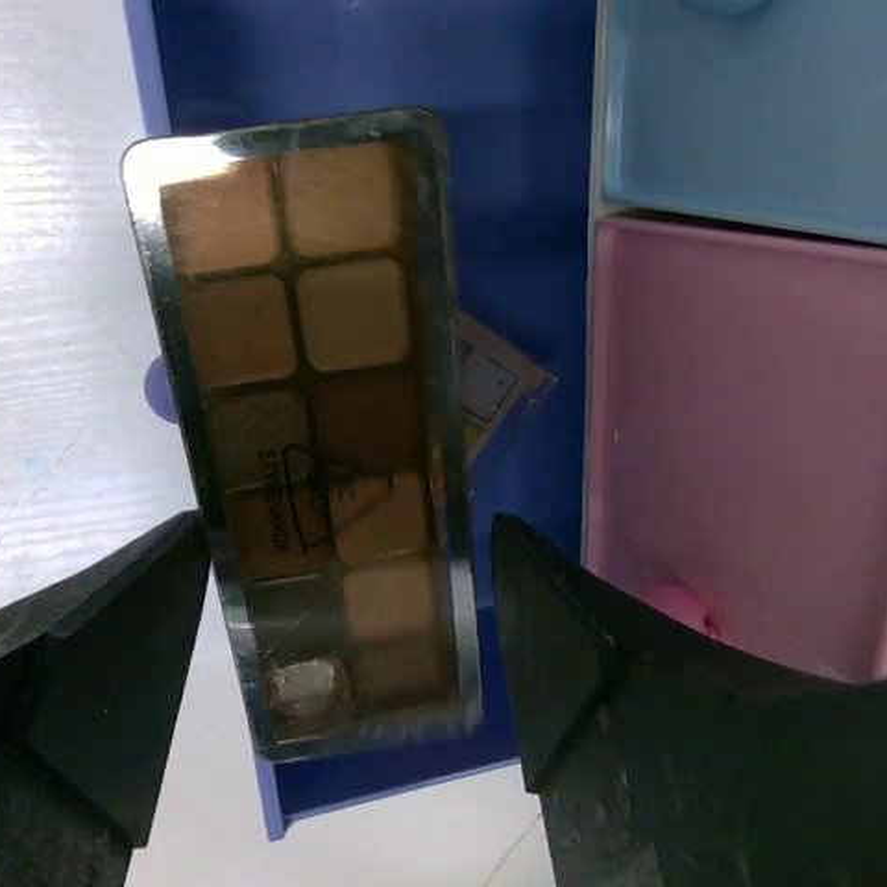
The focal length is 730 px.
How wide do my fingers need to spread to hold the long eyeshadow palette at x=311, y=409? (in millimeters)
48 millimeters
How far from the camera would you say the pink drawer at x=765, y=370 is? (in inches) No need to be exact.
4 inches
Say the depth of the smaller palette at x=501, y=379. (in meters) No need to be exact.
0.23 meters
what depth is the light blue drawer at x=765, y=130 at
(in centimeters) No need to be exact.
10 centimeters
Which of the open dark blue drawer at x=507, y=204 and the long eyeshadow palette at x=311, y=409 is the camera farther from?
the open dark blue drawer
